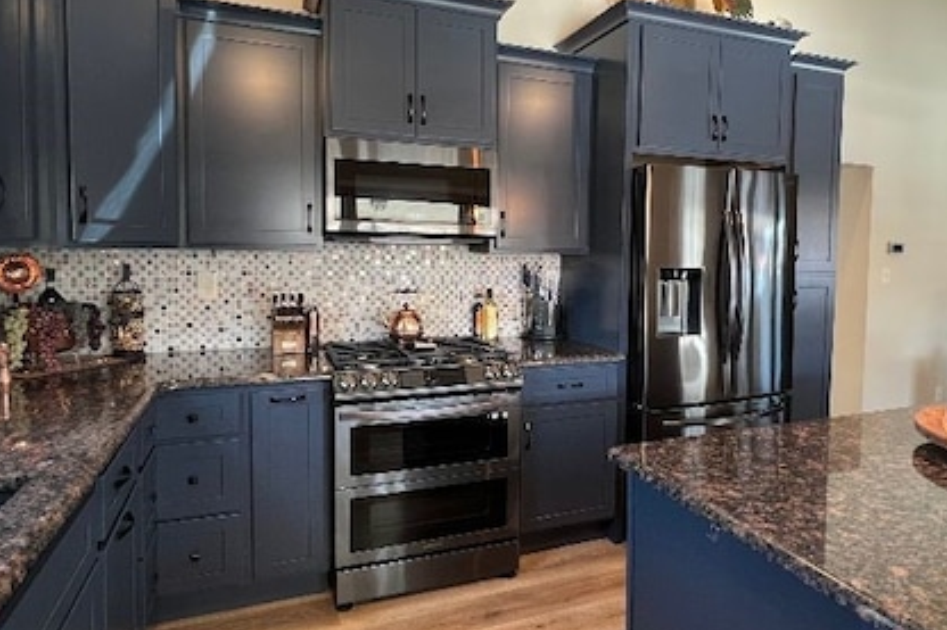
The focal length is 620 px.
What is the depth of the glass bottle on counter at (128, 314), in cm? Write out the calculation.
Edges: (124, 262), (127, 355)
True size ≈ 40.5 cm
Size in the image = √((127 − 124)² + (355 − 262)²) = 93 px
Distance from the camera = focal length × true size / size in the image = 620 × 40.5 / 93 = 270.0 cm
